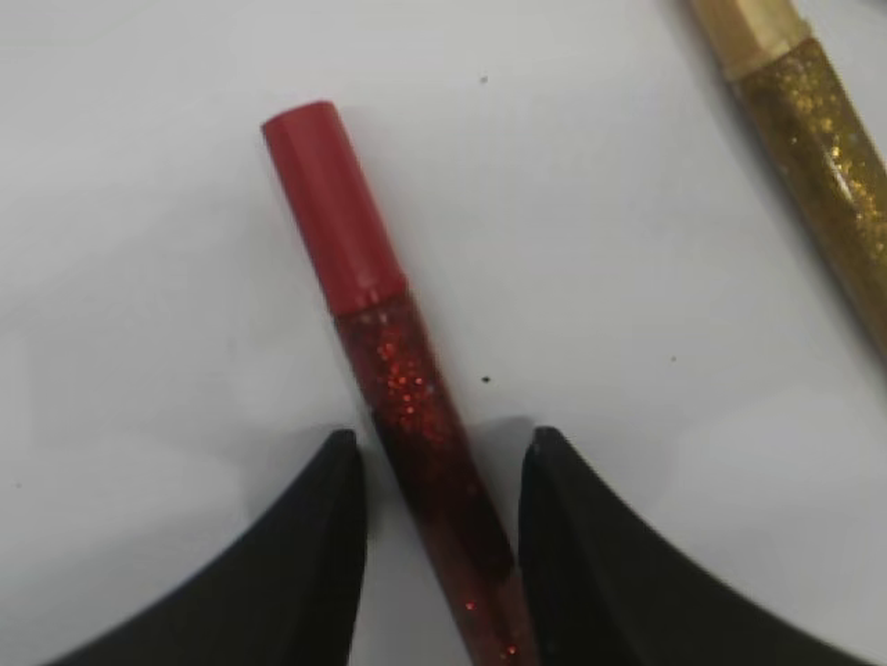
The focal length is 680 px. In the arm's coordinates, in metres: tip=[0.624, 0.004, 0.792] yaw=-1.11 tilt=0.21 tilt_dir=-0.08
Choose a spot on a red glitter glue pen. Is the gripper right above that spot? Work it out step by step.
Red glitter glue pen: pixel (381, 347)
Where the gripper would land: (439, 449)
Offset right in the image: about -0.010 m
Offset up in the image: about 0.021 m
Image right, in the arm's axes = (cos(yaw), sin(yaw)) = (cos(-1.11), sin(-1.11)) = (0.445, -0.896)
Image up, in the arm's axes = (-sin(yaw), cos(yaw)) = (0.896, 0.445)
Move = offset right * image right + offset up * image up = -0.010 * (0.445, -0.896) + 0.021 * (0.896, 0.445) = (0.014, 0.018) m
New position = tip + move = (0.624, 0.004) + (0.014, 0.018) = (0.638, 0.022) m
Length of the move = sqrt(0.014^2 + 0.018^2) = 0.023 m
Lined up (within 0.02 m)? 0.023 >= 0.02, so no
